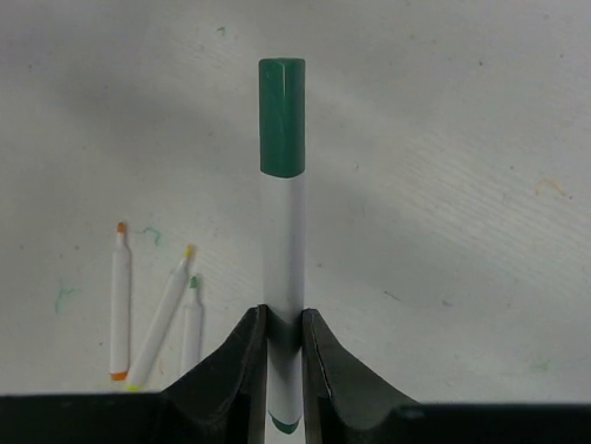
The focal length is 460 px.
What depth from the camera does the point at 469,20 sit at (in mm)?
276

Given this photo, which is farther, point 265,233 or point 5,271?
point 5,271

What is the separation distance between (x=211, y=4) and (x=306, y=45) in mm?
75

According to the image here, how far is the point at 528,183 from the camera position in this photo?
0.877ft

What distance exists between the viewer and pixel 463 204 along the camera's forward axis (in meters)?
0.275

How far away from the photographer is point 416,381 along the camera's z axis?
28.0 cm

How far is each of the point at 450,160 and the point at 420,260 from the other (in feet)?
0.204

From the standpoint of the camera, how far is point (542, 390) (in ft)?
0.863

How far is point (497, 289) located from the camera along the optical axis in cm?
27.0

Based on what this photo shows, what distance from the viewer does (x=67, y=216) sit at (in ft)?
1.122

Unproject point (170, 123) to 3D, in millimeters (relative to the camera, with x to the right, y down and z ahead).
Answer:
(-87, -68, 322)

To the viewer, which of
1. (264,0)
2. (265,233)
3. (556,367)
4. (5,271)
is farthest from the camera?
(5,271)

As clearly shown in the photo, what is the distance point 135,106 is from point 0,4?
14.9 cm

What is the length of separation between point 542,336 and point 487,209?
0.079 metres

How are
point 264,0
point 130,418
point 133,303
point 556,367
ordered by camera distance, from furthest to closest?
point 133,303 > point 264,0 > point 556,367 > point 130,418

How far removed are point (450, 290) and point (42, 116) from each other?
1.044 ft

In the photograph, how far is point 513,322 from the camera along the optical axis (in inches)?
10.54

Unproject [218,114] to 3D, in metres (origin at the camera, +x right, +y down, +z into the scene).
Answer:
(-0.052, -0.072, 0.314)

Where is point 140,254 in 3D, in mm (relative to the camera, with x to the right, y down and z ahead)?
(-111, 23, 327)

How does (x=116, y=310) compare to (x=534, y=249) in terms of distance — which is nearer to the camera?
(x=534, y=249)

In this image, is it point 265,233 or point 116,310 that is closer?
point 265,233

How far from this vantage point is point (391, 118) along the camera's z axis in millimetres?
287

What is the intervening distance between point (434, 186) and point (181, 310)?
0.187m
